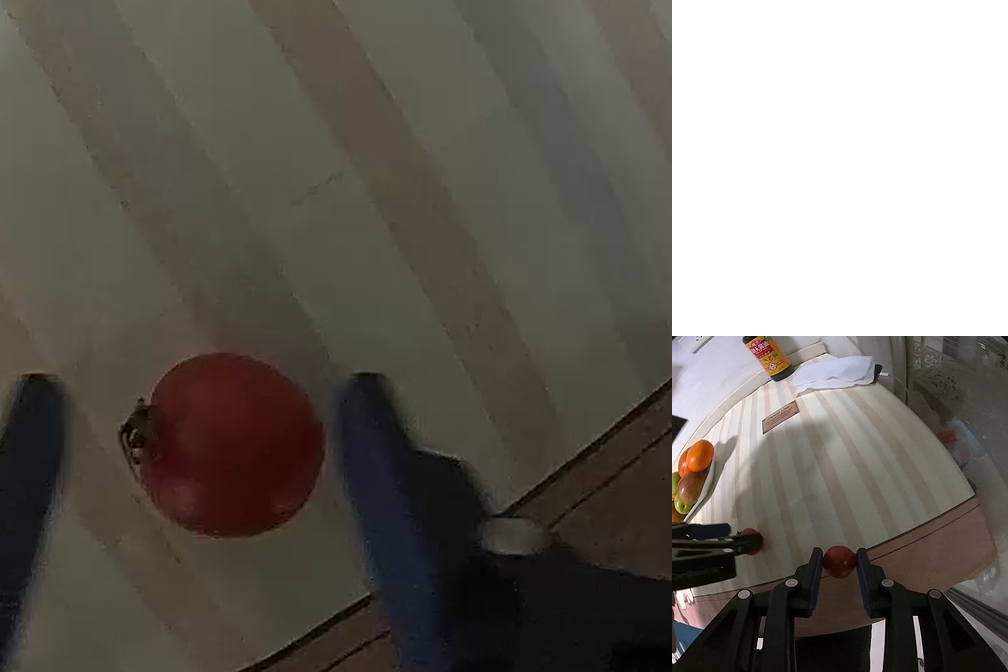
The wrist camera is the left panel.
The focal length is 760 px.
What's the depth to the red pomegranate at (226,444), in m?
Around 0.123 m

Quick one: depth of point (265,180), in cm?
Around 13.8 cm

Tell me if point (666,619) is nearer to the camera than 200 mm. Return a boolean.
True

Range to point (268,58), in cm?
Around 13.3 cm

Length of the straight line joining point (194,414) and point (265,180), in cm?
Around 4.5 cm

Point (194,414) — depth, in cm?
Around 12.3 cm

